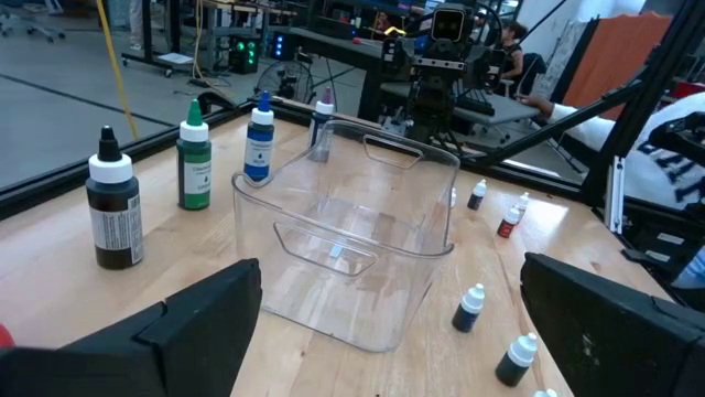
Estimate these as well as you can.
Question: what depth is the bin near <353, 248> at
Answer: 23.6 cm

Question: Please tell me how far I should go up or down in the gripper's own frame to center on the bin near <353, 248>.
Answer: 5.4 cm down

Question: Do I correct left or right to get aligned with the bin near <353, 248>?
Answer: left

